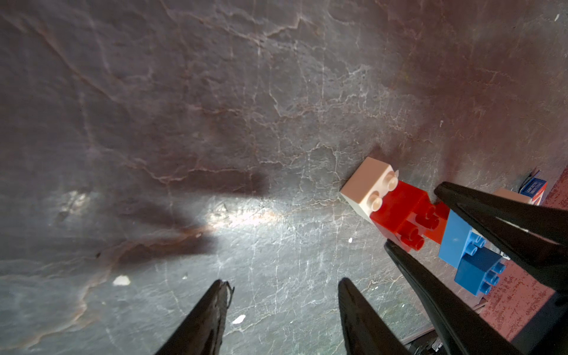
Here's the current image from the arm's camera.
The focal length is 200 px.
jaw tip to the small blue brick at column 480, row 268 distance (cm)	20.8
